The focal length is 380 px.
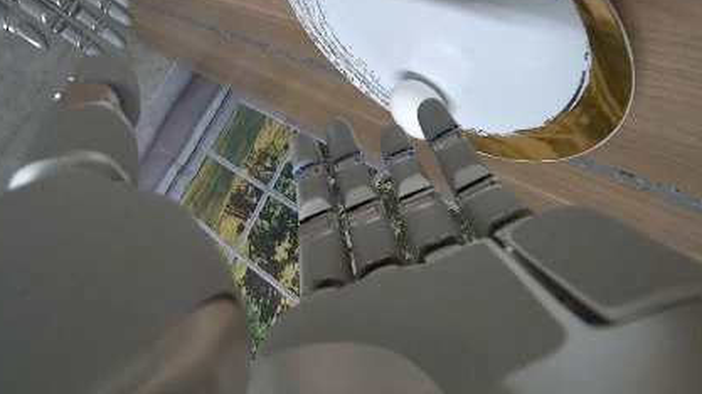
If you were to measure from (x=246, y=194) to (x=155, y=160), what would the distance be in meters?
0.289

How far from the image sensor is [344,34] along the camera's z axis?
0.336 metres

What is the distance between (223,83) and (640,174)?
31.58 inches

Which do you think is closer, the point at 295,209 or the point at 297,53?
the point at 297,53

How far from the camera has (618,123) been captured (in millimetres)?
226

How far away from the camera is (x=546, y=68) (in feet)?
0.779

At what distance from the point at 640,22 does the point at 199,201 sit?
2.619ft

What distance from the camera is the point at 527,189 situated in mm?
431

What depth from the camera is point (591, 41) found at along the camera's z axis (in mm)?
198

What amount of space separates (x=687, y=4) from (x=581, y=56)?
0.051m

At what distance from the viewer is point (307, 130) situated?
786mm

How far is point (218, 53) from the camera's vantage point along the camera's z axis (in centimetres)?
66.4

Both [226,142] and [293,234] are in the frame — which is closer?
[293,234]

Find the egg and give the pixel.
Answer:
[416,96]

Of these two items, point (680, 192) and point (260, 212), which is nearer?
point (680, 192)

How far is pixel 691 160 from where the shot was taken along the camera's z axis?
246 mm

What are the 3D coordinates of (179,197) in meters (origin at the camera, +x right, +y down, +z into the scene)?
(-0.388, 0.000, 0.844)

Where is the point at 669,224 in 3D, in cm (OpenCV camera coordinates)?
(27.2, 2.1, 32.9)
